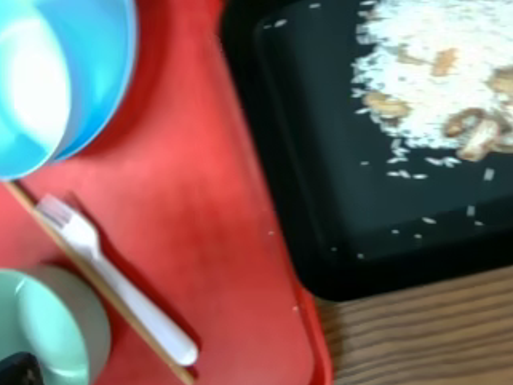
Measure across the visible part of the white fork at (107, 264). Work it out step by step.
Real size: about 16.3 cm
Opposite edges: (45, 196), (195, 359)
Size in pixels = sqrt((195 - 45)^2 + (359 - 196)^2) = 222 px
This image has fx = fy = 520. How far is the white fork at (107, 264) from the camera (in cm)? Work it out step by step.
Distance = focal length * real size / size in pixels = 520 * 16.3 / 222 = 38.2 cm
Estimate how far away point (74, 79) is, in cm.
31.5
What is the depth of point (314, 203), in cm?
33.2
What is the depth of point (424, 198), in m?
0.31
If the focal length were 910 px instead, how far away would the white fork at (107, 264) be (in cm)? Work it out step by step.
Distance = focal length * real size / size in pixels = 910 * 16.3 / 222 = 66.8 cm
